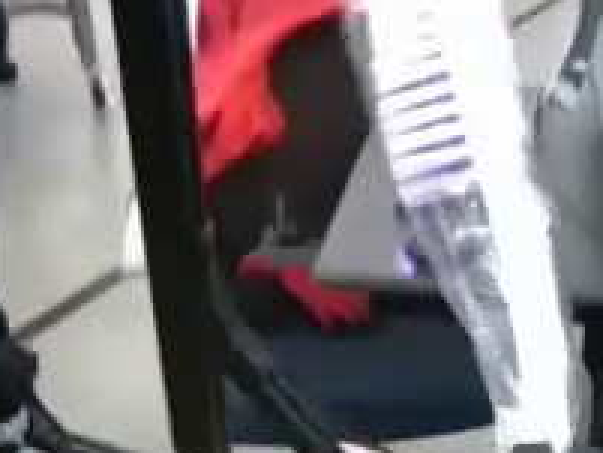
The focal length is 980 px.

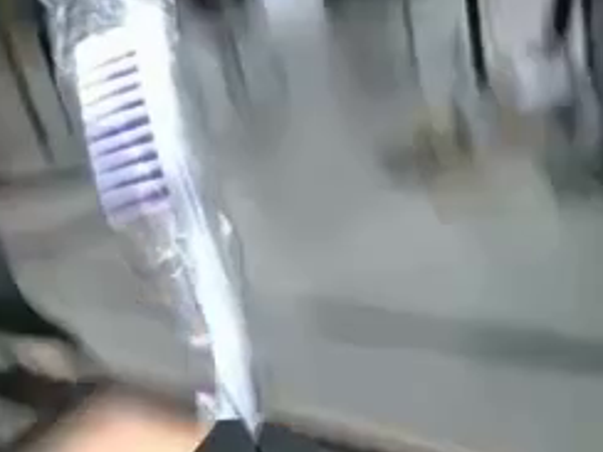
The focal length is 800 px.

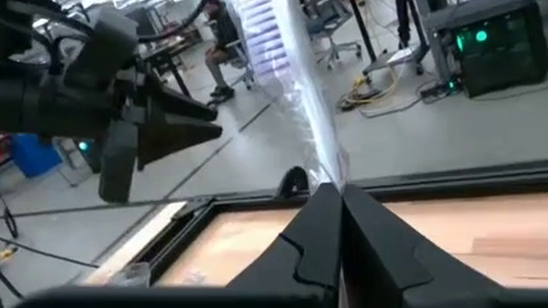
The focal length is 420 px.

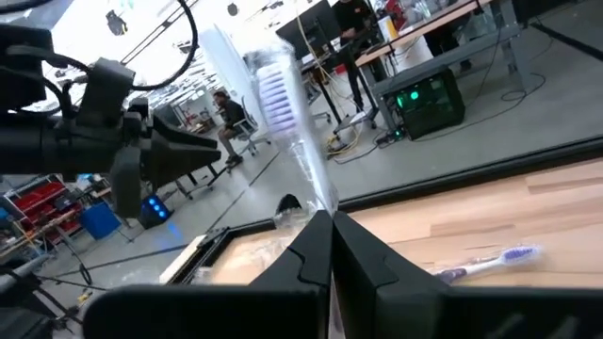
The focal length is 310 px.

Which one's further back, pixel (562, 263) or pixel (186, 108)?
Pixel (186, 108).

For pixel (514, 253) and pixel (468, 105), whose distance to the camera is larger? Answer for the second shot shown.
Pixel (468, 105).

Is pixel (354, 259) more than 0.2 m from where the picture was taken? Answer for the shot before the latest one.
No.

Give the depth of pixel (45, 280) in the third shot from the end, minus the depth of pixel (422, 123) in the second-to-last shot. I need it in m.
0.52 m.

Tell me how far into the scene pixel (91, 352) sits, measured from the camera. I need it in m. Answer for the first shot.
About 2.57 m.

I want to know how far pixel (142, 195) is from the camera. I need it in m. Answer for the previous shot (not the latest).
About 3.77 m.

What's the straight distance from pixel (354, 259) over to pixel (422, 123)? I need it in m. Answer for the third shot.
About 2.90 m.

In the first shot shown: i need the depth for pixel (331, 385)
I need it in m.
About 1.49 m.

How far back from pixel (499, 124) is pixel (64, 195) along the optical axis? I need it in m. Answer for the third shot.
About 2.44 m.

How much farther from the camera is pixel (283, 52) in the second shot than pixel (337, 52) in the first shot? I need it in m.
4.08 m.

